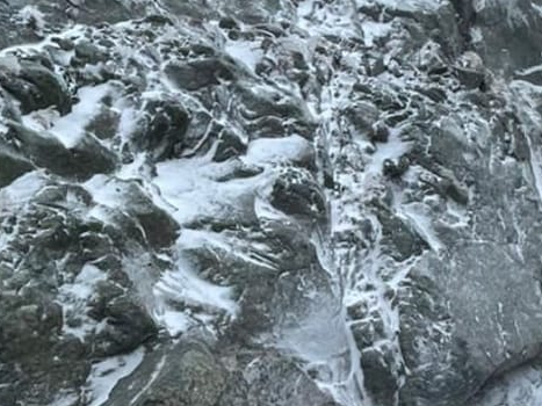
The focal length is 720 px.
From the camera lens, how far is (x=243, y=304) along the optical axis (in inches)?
270

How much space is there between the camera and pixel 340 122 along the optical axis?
8.77 m

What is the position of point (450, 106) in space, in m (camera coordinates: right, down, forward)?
(2.33, -1.25, 9.20)

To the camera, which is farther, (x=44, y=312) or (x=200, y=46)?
(x=200, y=46)

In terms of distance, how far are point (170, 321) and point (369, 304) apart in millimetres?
2047

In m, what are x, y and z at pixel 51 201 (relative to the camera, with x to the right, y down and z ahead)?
(-1.72, 0.02, 6.54)

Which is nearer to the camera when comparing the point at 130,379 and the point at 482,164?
the point at 130,379

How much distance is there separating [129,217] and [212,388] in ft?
6.25

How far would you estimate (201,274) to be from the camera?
6908 mm

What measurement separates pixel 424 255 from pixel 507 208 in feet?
5.44

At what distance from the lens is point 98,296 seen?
20.5ft

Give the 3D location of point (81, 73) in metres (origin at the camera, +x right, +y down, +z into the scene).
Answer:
(-1.71, -1.20, 7.66)

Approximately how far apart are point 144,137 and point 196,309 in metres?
1.91

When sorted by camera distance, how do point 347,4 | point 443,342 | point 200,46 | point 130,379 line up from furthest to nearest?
point 347,4, point 200,46, point 443,342, point 130,379

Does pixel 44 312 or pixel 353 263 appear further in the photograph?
pixel 353 263

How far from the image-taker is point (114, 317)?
6212mm

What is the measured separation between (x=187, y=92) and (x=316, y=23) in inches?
98.6

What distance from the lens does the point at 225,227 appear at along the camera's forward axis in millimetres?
7312

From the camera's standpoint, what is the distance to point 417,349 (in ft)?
23.1

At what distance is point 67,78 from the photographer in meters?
7.55

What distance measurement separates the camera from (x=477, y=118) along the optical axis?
918cm

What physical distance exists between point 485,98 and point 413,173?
6.42 ft

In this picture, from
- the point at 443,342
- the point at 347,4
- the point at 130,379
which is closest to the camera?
the point at 130,379
